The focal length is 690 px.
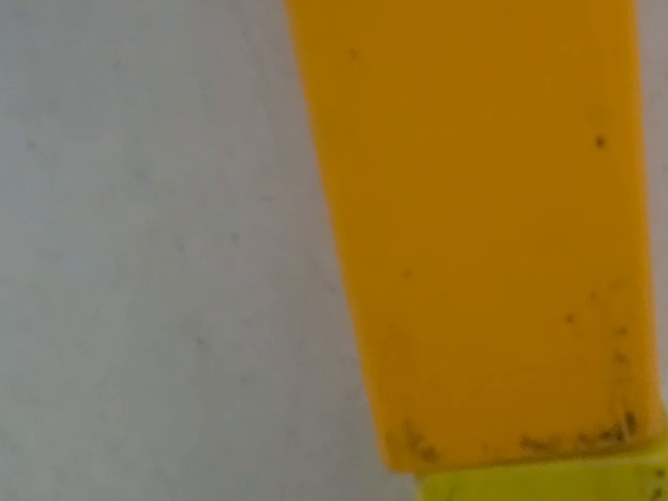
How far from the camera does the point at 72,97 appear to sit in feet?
0.255

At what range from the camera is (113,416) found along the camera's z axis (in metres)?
0.090

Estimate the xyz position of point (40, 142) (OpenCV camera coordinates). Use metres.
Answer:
(-0.026, -0.010, 0.080)

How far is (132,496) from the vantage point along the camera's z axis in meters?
0.093

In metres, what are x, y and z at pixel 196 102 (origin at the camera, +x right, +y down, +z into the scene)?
(-0.012, -0.013, 0.075)

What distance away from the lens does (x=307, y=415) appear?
0.085 meters

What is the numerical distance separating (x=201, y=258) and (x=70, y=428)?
26 mm

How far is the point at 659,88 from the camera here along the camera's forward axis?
64 mm

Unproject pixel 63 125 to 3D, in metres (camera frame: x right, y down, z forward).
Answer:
(-0.024, -0.011, 0.079)

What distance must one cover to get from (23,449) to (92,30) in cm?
4.6

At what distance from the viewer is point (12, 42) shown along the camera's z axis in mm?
77

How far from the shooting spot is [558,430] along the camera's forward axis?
0.207 feet

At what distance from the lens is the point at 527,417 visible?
64 millimetres

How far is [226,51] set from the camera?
2.88 inches

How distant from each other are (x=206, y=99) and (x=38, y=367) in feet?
0.114
